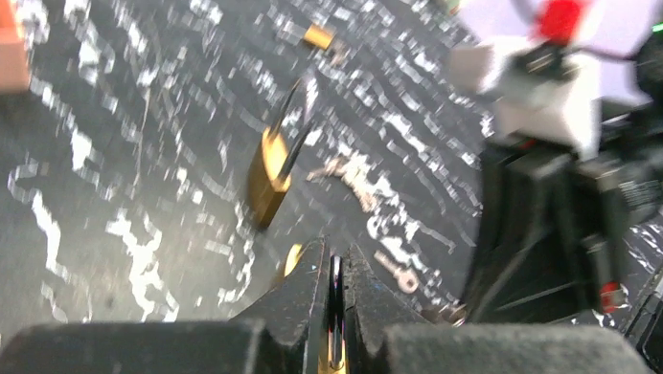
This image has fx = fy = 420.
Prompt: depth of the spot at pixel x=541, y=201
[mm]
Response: ~200 mm

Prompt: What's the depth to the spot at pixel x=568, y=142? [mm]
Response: ~201 mm

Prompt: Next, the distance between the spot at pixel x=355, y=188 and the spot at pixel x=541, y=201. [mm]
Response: ~199 mm

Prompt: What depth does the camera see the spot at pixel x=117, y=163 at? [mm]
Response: ~297 mm

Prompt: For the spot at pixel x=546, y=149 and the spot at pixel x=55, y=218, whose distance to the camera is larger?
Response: the spot at pixel x=55, y=218

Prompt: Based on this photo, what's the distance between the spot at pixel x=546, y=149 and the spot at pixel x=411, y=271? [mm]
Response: ~168 mm

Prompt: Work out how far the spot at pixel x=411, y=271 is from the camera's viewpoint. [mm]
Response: ~344 mm

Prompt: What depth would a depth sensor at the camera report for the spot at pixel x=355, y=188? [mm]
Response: ~381 mm

